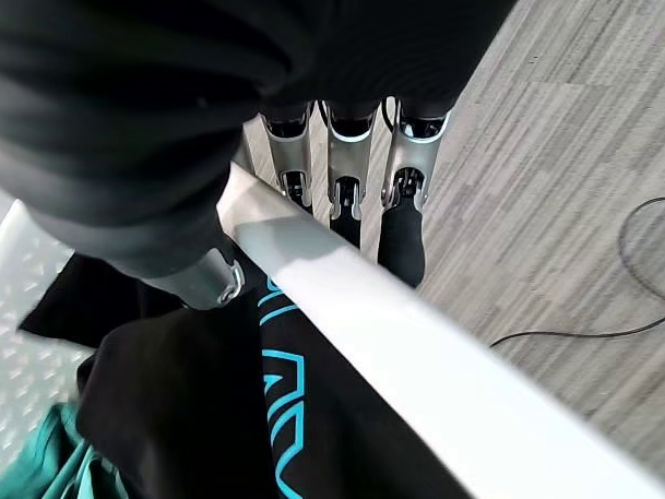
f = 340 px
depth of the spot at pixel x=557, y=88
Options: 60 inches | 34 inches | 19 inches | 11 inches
34 inches
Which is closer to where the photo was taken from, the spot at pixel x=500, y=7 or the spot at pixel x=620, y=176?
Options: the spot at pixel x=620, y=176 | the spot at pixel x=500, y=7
the spot at pixel x=500, y=7
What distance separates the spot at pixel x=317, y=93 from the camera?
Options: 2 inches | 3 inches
3 inches
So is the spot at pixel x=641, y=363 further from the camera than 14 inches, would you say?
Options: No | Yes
Yes
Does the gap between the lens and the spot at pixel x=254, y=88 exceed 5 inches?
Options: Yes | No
No
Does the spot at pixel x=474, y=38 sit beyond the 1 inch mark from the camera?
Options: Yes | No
Yes
